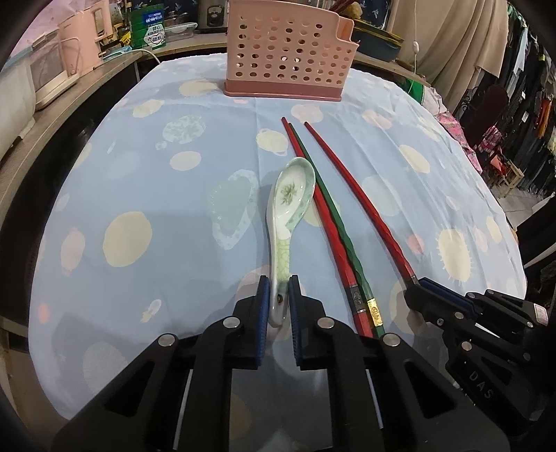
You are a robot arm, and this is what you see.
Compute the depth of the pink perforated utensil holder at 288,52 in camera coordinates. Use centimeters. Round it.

About 21 centimetres

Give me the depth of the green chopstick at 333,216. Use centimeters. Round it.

About 16 centimetres

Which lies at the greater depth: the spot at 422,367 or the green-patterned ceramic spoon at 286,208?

The green-patterned ceramic spoon at 286,208

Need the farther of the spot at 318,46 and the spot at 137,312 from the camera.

The spot at 318,46

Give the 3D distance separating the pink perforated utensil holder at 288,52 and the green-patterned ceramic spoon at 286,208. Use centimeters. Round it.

About 22 centimetres

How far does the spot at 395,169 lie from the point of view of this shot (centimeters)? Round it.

About 21 centimetres

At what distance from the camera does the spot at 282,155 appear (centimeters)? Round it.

About 20 centimetres

